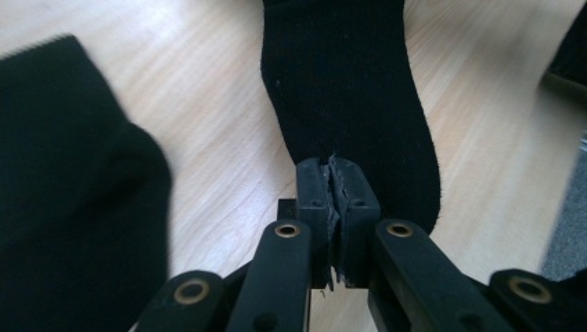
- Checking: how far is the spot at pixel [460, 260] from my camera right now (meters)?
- Its depth is about 0.150 m.
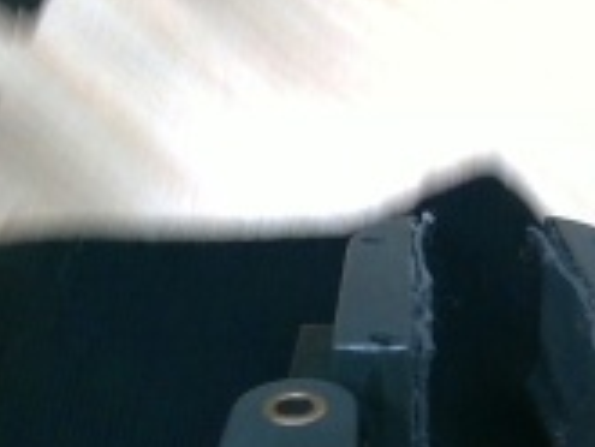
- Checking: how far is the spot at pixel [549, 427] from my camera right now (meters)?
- Its depth is about 0.102 m.
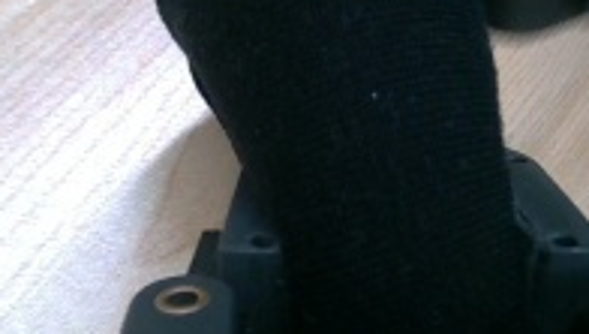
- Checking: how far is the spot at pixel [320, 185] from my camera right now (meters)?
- Its depth is about 0.072 m.
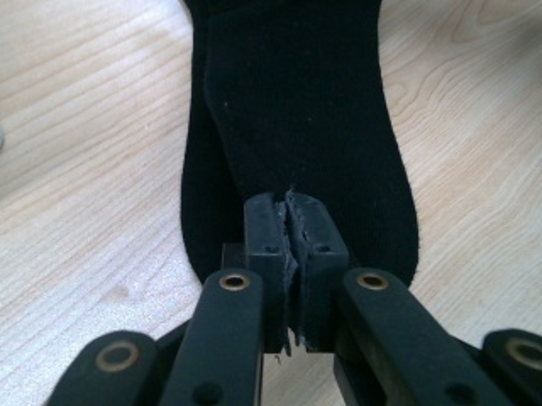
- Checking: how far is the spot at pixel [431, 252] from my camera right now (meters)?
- Its depth is about 0.165 m.
